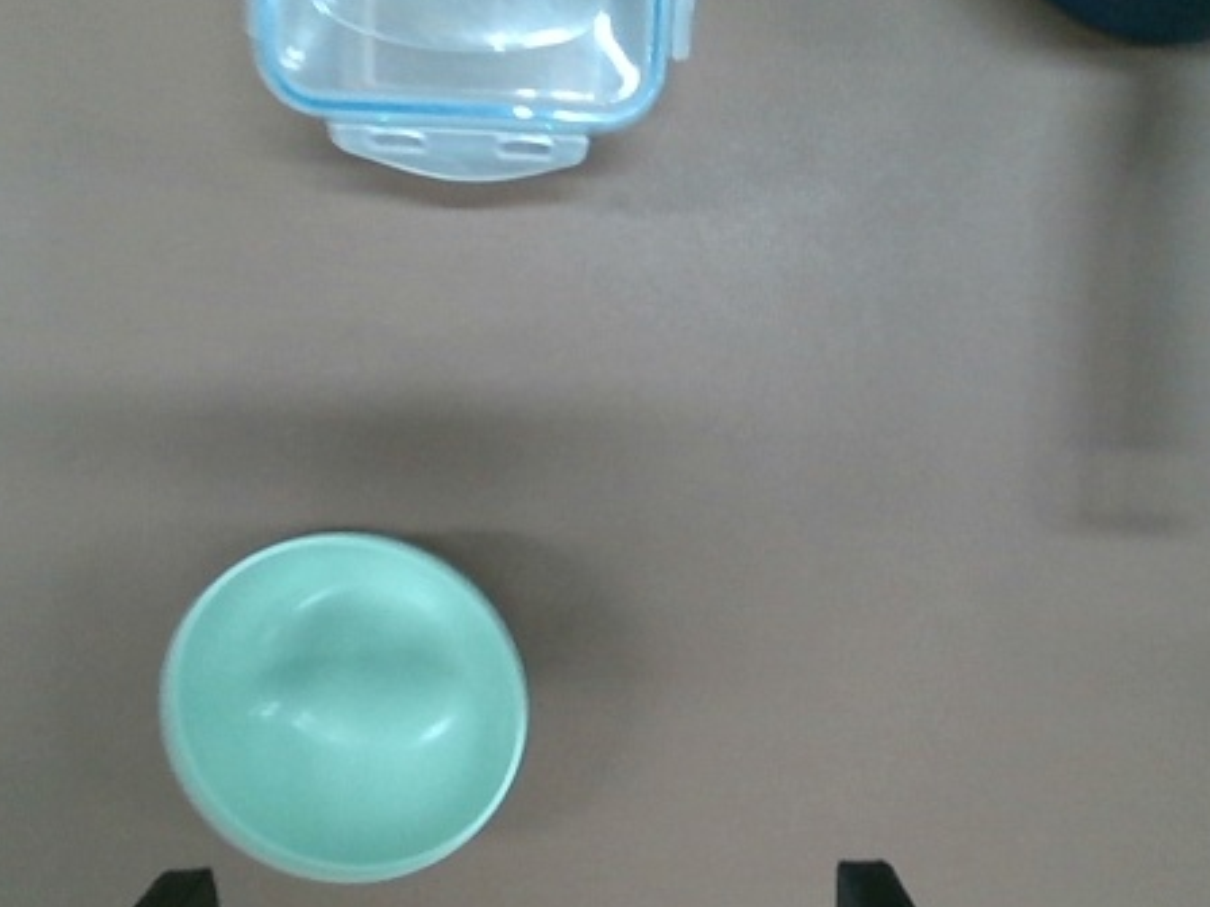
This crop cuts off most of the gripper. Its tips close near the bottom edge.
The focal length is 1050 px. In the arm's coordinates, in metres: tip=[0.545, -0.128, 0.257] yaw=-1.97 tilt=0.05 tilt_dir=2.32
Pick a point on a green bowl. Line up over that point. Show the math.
Green bowl: at (341, 686)
Spot straight below the gripper: (578, 545)
Offset right in the picture ≈ -0.098 m
Offset up in the picture ≈ -0.056 m
Picture right, in the arm's axes = (cos(yaw), sin(yaw)) = (cos(-1.97), sin(-1.97)) = (-0.389, -0.921)
Picture up, in the arm's axes = (-sin(yaw), cos(yaw)) = (0.921, -0.389)
Move = offset right × picture right + offset up × picture up = -0.098 × (-0.389, -0.921) + (-0.056) × (0.921, -0.389) = (-0.013, 0.112) m
Target = tip + move = (0.545, -0.128) + (-0.013, 0.112) = (0.532, -0.016) m
Distance to move = √((-0.013)² + 0.112²) = 0.113 m
Lined up already (within 0.02 m)? 0.113 ≥ 0.02, so no
